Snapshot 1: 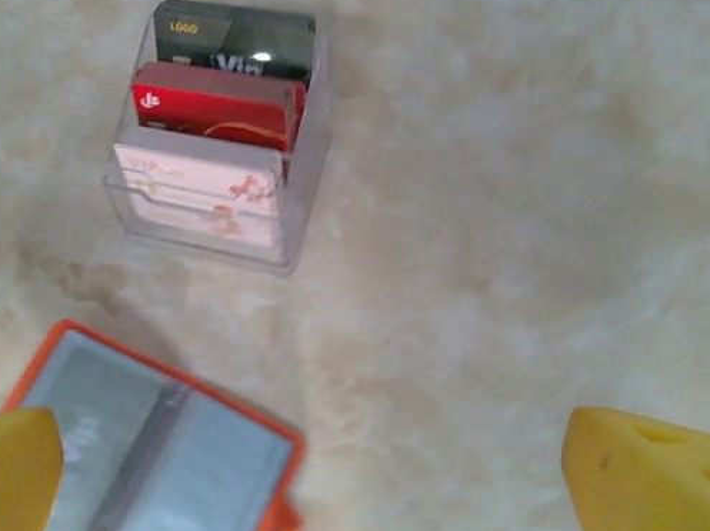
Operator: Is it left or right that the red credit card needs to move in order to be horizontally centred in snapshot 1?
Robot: right
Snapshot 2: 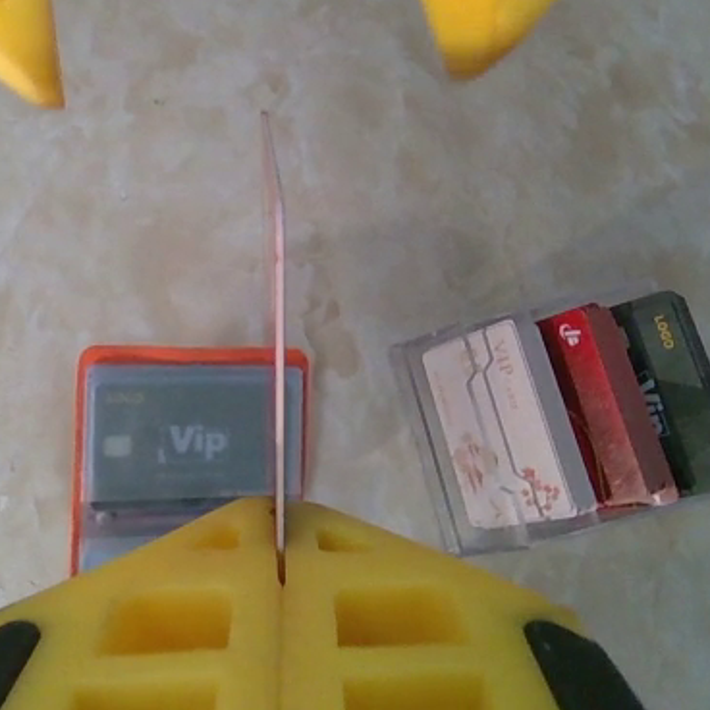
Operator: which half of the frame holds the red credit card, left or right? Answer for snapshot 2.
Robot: right
